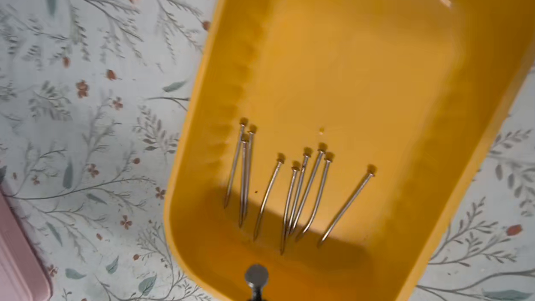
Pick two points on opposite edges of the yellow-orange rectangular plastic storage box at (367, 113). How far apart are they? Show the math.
Real span ≈ 16.3 cm
Endpoints: (208, 34), (477, 169)
Span in the image = √((477 - 208)² + (169 - 34)²) = 301 px
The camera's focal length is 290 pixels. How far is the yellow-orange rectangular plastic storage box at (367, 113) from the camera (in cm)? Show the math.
Depth = focal length · real span / span in the image = 290 · 16.3 / 301 = 15.7 cm
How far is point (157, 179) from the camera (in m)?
0.282
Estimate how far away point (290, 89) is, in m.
0.229
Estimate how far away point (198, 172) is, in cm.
21.6
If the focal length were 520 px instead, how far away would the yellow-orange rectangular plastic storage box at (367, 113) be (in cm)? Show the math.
Depth = focal length · real span / span in the image = 520 · 16.3 / 301 = 28.2 cm
